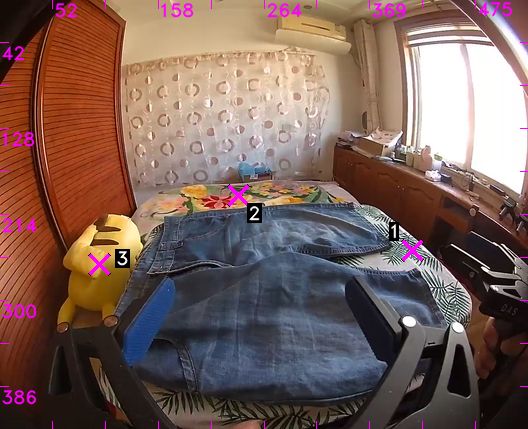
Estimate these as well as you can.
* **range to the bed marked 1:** 15 inches.
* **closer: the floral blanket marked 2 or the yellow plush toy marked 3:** The yellow plush toy.
